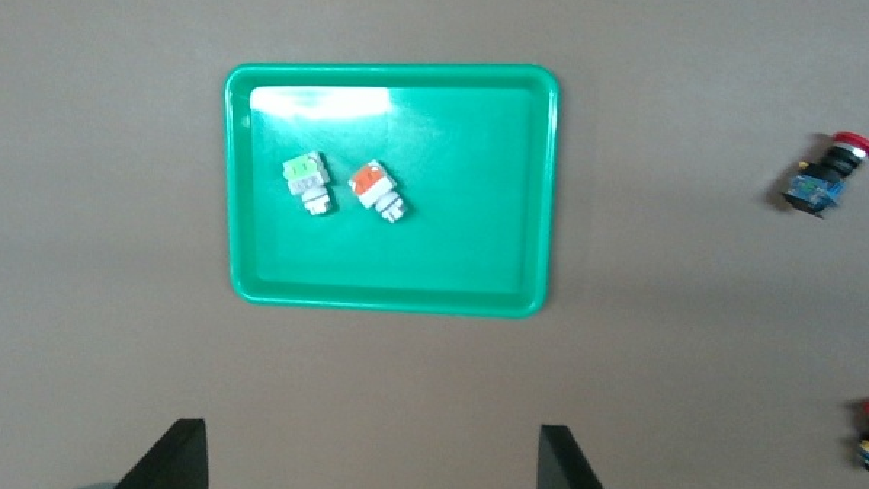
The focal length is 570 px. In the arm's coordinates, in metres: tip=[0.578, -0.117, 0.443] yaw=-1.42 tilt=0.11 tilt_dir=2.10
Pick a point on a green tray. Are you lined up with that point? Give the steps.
Green tray: at (448, 253)
Where the gripper would land: (443, 248)
Offset right in the image ≈ 0.005 m
Offset up in the image ≈ -0.006 m
Image right, in the arm's axes = (cos(yaw), sin(yaw)) = (cos(-1.42), sin(-1.42)) = (0.150, -0.989)
Image up, in the arm's axes = (-sin(yaw), cos(yaw)) = (0.989, 0.150)
Move = offset right · image right + offset up · image up = 0.005 · (0.150, -0.989) + (-0.006) · (0.989, 0.150) = (-0.005, -0.006) m
New position = tip + move = (0.578, -0.117) + (-0.005, -0.006) = (0.573, -0.123) m
Distance to move = √((-0.005)² + (-0.006)²) = 0.008 m
Lined up (within 0.02 m)? 0.008 < 0.02, so yes
